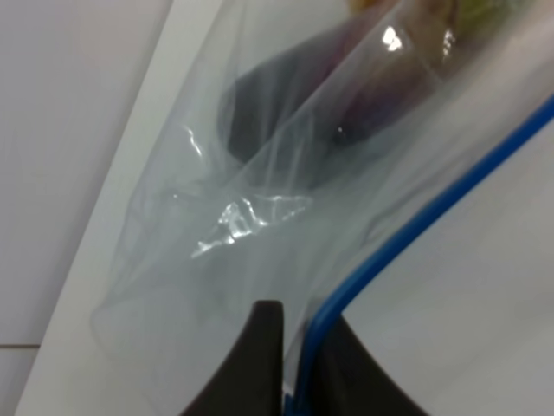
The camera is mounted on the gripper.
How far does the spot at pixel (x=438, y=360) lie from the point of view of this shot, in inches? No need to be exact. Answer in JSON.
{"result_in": 7}
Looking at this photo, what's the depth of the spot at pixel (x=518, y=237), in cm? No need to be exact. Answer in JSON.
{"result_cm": 17}
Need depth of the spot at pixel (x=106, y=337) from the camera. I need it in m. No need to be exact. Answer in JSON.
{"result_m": 0.29}
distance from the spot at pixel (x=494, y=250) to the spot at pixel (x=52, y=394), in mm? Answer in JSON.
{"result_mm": 263}
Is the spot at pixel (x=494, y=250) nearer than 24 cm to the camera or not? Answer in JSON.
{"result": true}
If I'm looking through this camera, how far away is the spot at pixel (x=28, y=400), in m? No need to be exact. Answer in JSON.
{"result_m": 0.32}
